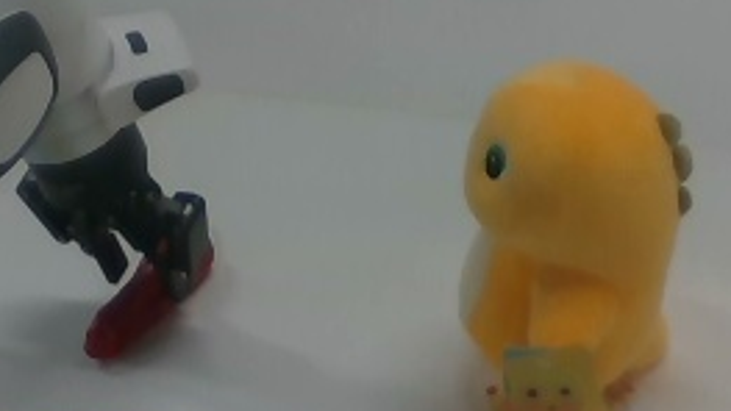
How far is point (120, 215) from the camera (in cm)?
110.9
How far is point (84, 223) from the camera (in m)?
1.13
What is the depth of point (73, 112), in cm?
101.0
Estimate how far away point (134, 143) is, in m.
1.08
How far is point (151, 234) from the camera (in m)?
1.13
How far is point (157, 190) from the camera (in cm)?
110.3
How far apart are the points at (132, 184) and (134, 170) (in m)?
0.009
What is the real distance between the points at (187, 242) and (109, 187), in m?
0.07
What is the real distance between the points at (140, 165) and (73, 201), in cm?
4.9
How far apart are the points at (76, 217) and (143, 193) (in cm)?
6.0
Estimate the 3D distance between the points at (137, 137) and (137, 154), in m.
0.01
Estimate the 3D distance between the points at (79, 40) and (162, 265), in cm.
20.7
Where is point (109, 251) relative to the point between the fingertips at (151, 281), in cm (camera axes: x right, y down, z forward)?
-2.9, -2.2, -0.4
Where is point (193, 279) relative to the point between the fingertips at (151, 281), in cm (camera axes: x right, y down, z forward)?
3.1, -0.3, -2.6
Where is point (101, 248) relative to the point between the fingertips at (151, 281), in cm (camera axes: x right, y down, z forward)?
-3.4, -2.4, -1.4
